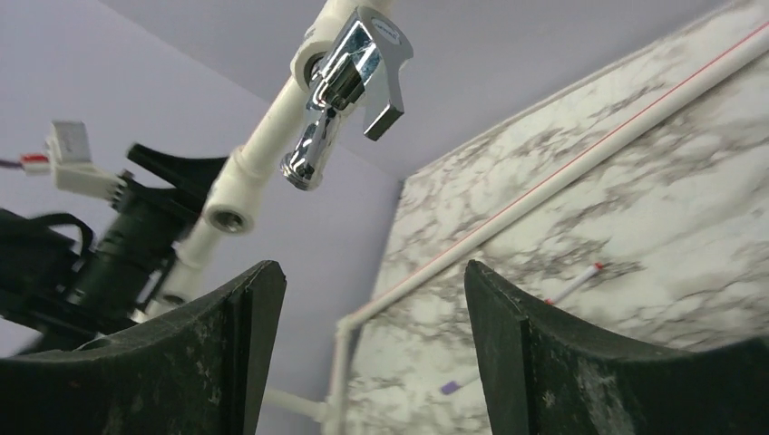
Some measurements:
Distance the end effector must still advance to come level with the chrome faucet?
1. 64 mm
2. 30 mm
1. 64 mm
